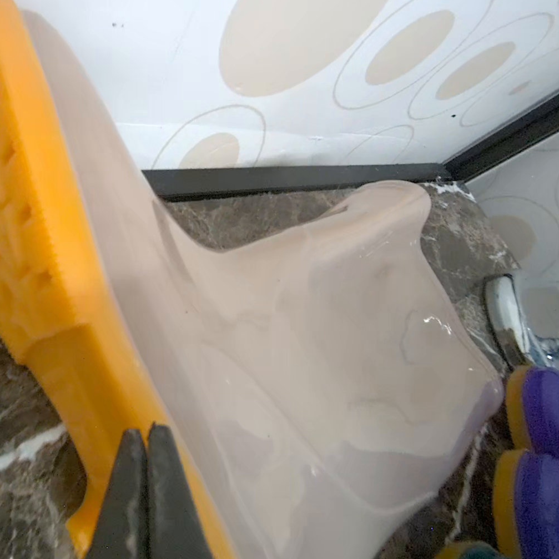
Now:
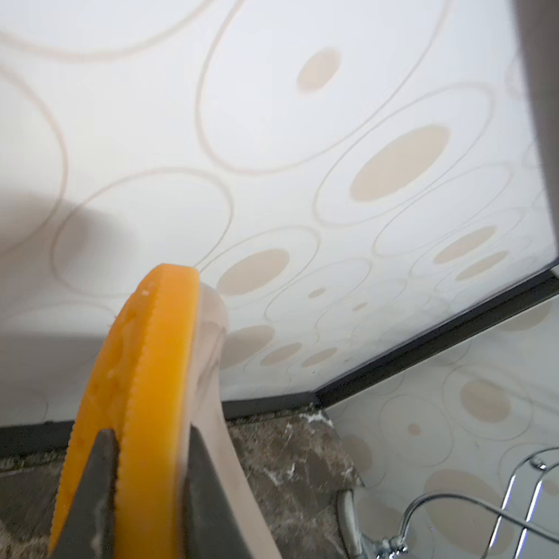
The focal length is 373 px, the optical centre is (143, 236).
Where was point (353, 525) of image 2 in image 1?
[515, 319]
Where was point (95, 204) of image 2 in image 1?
out of view
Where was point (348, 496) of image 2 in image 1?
[504, 283]
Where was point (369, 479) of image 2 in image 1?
[531, 266]
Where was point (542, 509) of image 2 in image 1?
out of view
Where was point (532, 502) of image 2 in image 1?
out of view
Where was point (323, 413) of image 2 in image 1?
[459, 185]
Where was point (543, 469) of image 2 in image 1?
out of view
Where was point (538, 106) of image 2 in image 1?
out of view
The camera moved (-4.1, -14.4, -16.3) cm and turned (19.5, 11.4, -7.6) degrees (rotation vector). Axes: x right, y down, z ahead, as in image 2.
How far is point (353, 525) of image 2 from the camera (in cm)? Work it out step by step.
In image 1: (515, 319)
Lens distortion: small, but non-square pixels can throw off triangulation
Depth by eye ≈ 49.5 cm
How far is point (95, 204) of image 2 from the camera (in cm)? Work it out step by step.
In image 1: out of view, so can't triangulate
Depth by eye ≈ 17.1 cm
